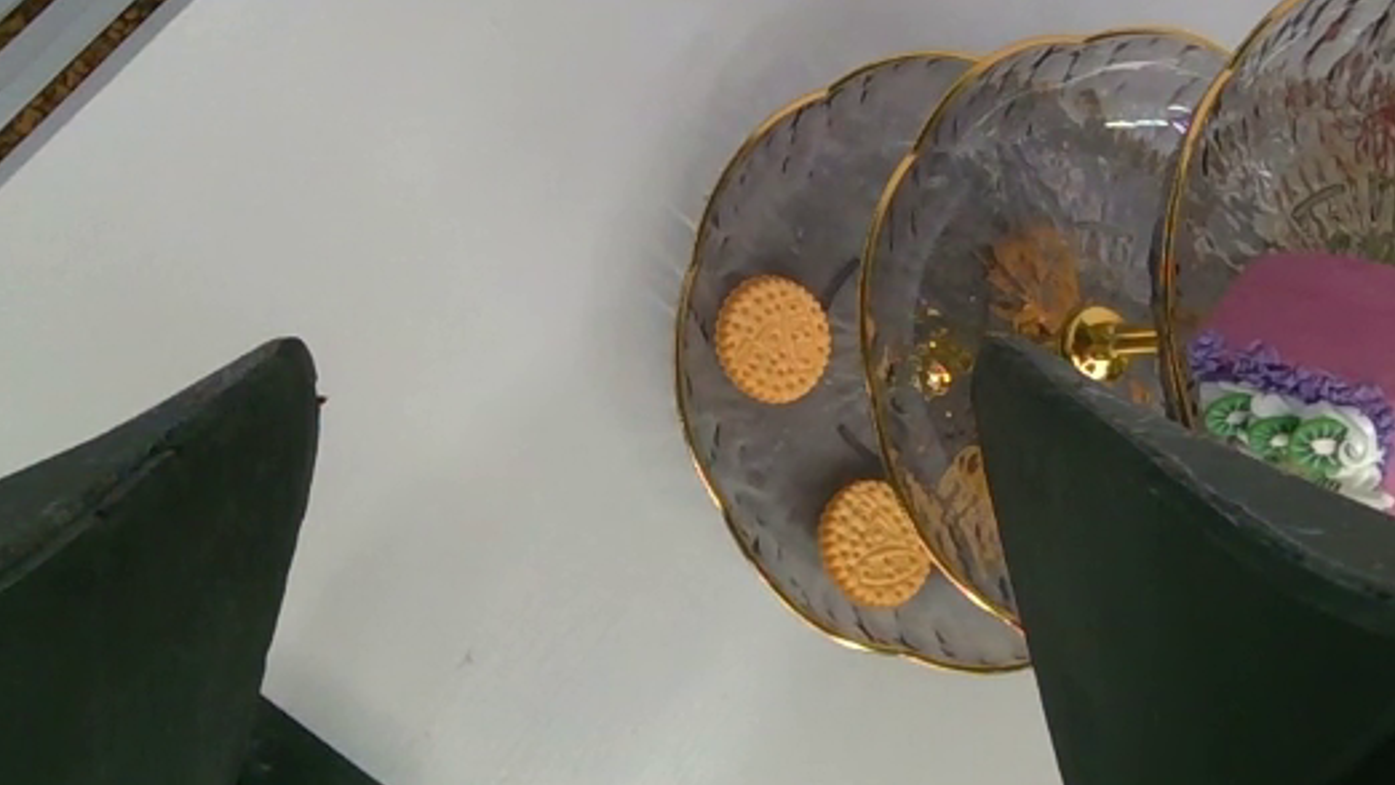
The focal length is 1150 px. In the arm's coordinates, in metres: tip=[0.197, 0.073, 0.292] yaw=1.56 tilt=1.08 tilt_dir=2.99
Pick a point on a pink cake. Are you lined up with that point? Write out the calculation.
Pink cake: at (1332, 361)
Going straight down, the gripper lands at: (449, 409)
Gap right in the image ≈ 0.151 m
Gap up in the image ≈ 0.005 m
Image right, in the arm's axes = (cos(yaw), sin(yaw)) = (cos(1.56), sin(1.56)) = (0.011, 1.000)
Image up, in the arm's axes = (-sin(yaw), cos(yaw)) = (-1.000, 0.011)
Move = gap right · image right + gap up · image up = 0.151 · (0.011, 1.000) + 0.005 · (-1.000, 0.011) = (-0.003, 0.151) m
Target = tip + move = (0.197, 0.073) + (-0.003, 0.151) = (0.194, 0.224) m
Length of the move = √((-0.003)² + 0.151²) = 0.151 m
Lined up (within 0.02 m)? 0.151 ≥ 0.02, so no
